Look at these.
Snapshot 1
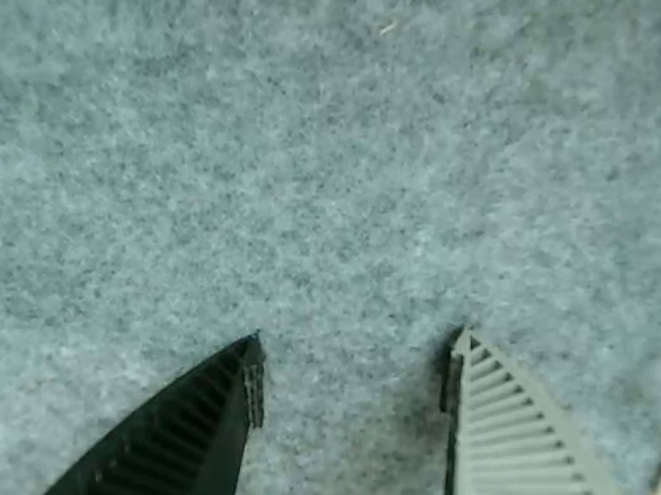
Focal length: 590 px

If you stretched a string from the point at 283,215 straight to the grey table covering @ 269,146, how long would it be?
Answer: 0.015 metres
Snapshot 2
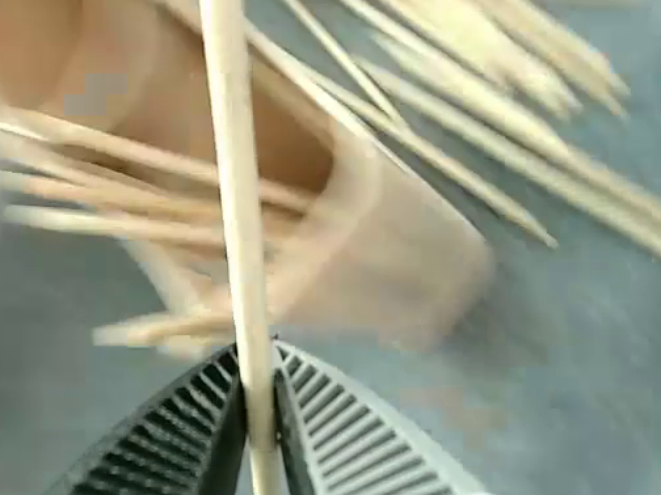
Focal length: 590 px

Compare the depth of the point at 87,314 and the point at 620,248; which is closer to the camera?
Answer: the point at 620,248
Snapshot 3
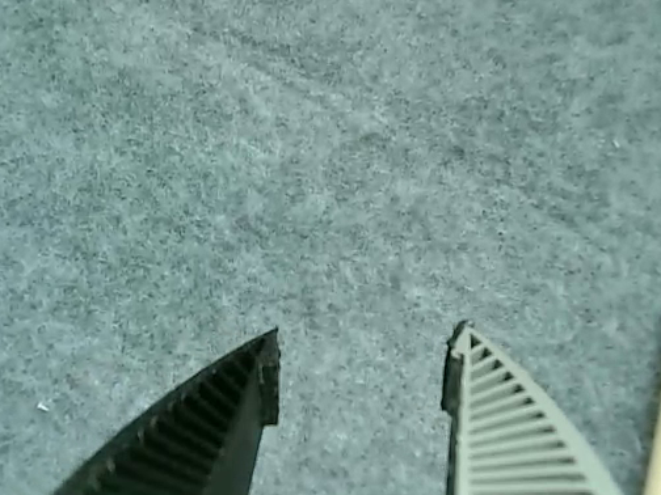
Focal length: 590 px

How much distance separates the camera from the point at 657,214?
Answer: 0.178 metres
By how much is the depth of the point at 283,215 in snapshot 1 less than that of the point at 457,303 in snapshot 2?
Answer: 0.176 metres
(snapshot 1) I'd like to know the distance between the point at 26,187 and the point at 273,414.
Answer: 0.072 metres
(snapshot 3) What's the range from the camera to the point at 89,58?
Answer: 0.178 metres
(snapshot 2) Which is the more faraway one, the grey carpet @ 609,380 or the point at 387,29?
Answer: the point at 387,29
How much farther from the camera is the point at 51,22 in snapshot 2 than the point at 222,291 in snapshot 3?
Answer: 0.045 metres
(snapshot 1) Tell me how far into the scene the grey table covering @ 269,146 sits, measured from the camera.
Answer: 0.123 metres
